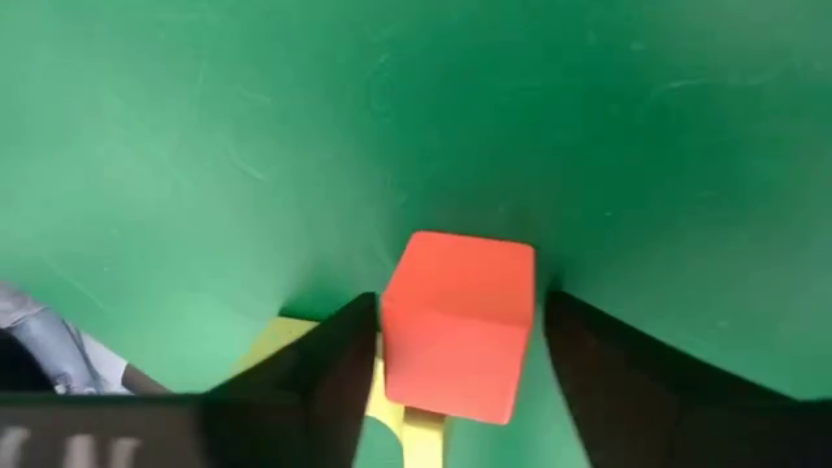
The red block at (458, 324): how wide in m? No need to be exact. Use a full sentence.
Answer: The red block at (458, 324) measures 0.03 m across.
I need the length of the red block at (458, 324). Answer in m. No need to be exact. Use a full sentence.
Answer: At full length, the red block at (458, 324) measures close to 0.04 m.
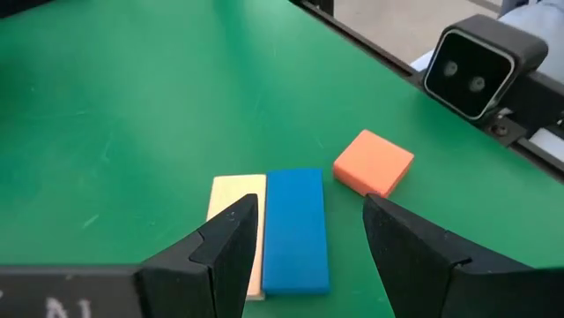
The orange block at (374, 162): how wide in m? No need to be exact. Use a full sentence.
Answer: The orange block at (374, 162) measures 0.03 m across.
